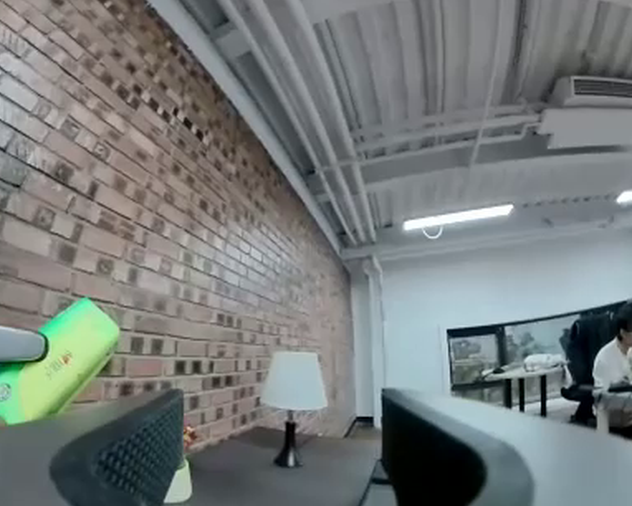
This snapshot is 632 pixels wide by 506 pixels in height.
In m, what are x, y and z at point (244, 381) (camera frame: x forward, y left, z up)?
(0.967, 0.303, -0.560)

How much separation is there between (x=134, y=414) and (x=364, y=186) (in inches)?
102.85

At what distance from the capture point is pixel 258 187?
1407 millimetres

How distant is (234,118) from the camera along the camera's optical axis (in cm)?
124.5

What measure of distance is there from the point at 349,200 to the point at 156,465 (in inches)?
97.89

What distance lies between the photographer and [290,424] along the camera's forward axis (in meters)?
0.685

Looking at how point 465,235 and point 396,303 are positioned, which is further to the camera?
point 396,303

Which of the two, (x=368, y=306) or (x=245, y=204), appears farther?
(x=368, y=306)

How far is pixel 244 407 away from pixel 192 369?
37.1 cm

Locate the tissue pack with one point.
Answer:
(48, 358)

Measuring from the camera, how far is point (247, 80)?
5.275ft

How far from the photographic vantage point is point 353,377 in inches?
133.90

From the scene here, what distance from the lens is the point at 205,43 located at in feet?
3.357

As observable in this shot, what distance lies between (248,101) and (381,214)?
2560 millimetres

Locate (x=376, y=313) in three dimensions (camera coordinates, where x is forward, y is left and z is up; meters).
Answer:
(3.653, -0.916, -0.893)

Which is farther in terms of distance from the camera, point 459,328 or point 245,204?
point 459,328

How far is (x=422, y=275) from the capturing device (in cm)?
381.5

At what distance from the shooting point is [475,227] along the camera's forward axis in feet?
10.713
